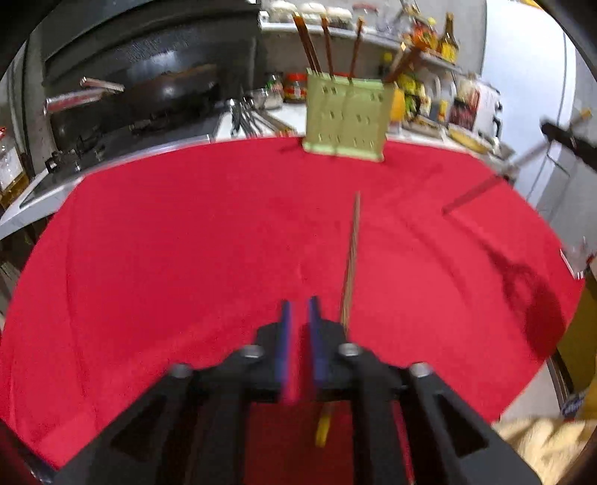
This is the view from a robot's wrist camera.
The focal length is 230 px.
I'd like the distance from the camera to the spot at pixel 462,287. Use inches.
approximately 7.0 inches
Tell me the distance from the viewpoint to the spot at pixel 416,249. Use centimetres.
approximately 21.0 centimetres
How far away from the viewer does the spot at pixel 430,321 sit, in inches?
approximately 6.1 inches
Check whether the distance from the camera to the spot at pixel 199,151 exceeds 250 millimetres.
yes
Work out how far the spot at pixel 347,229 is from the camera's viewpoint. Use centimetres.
approximately 22.4 centimetres
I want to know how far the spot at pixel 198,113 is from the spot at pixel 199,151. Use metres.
approximately 0.284 metres
